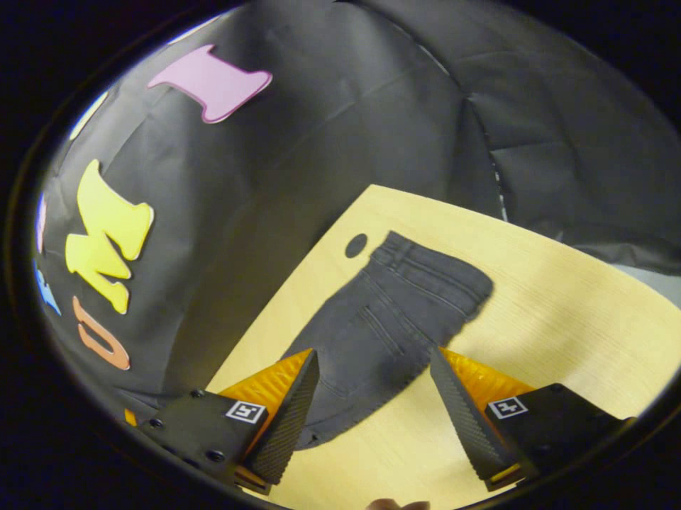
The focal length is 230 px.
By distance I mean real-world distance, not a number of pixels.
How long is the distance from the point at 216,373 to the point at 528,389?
81.3 centimetres

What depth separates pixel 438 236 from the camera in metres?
0.294

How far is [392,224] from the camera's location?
38.5 cm

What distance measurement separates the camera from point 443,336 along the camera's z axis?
0.622 ft

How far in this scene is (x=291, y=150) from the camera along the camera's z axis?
433 mm

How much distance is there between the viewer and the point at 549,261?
0.156m

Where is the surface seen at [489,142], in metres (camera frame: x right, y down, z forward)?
(0.420, -0.385, 0.488)

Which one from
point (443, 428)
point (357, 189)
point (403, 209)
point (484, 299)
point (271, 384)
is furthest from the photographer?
point (357, 189)

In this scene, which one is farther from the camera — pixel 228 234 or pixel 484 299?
pixel 228 234

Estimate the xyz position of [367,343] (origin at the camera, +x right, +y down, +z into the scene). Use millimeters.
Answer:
(29, 117, 248)

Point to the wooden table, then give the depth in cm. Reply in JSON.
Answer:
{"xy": [555, 311], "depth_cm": 12.5}

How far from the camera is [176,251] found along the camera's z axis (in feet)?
1.378

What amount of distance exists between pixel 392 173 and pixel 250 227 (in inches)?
14.49

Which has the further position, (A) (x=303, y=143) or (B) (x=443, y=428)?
(A) (x=303, y=143)

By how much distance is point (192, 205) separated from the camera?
0.391 metres

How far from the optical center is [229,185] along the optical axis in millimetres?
411

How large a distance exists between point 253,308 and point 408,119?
0.671 metres

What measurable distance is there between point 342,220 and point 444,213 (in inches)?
10.76
